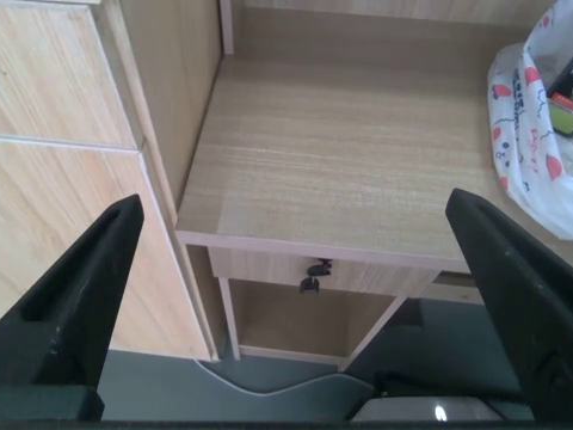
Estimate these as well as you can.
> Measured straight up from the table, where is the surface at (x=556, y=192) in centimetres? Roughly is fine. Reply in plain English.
Its height is 6 cm.
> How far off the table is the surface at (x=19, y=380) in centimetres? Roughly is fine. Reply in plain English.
Its height is 29 cm.
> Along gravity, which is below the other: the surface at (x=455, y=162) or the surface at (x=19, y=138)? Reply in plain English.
The surface at (x=455, y=162) is lower.
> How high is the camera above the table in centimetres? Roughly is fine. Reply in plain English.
It's 36 cm up.
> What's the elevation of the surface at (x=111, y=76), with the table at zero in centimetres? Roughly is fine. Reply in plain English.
It's 18 cm up.
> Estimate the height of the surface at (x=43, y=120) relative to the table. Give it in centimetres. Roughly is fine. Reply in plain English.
Its height is 13 cm.
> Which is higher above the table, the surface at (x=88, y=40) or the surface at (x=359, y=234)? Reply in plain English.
The surface at (x=88, y=40) is higher.
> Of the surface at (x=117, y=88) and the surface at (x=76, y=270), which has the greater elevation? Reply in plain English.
The surface at (x=76, y=270) is higher.
